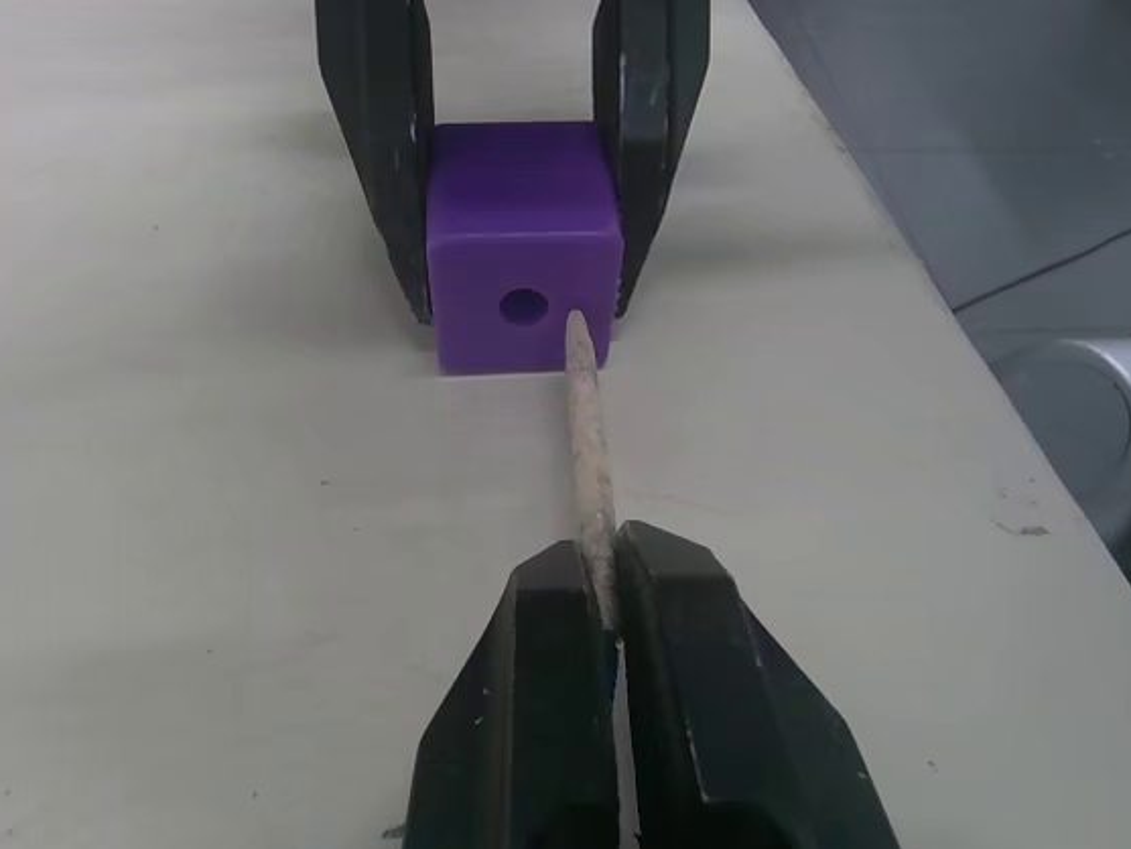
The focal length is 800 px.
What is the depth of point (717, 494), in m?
0.120
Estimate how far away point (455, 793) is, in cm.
6.2
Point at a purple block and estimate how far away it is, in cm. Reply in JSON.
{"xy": [524, 232], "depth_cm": 11.4}
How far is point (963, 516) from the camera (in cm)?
11.9
